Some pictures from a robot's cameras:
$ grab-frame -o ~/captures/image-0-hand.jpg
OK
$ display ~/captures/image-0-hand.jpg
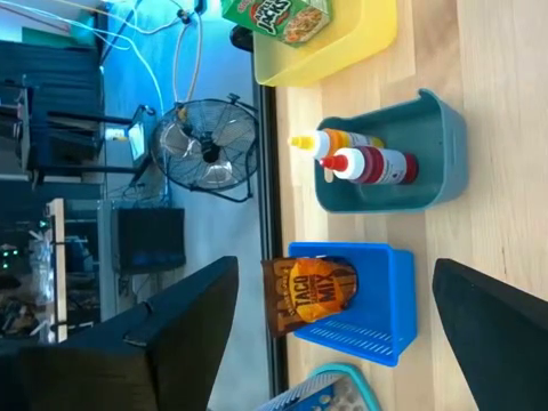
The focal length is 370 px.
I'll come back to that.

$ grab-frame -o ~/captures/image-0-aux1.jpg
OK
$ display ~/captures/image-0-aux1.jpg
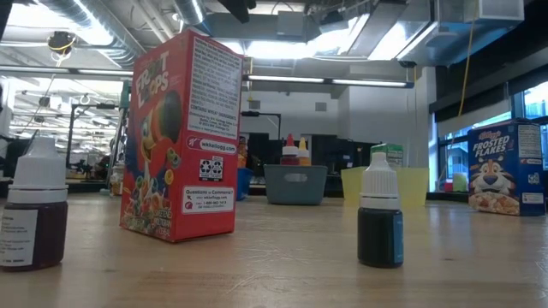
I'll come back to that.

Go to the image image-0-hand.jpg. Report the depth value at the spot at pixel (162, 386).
6 centimeters
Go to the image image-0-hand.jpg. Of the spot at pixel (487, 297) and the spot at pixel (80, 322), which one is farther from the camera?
the spot at pixel (80, 322)
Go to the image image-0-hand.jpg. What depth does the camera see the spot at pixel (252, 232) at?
218 centimeters
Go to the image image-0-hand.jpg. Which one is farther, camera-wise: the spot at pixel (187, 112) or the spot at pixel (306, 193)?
the spot at pixel (187, 112)
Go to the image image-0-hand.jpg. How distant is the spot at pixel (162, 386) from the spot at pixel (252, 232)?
212 centimeters
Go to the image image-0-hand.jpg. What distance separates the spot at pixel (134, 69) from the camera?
378 centimeters
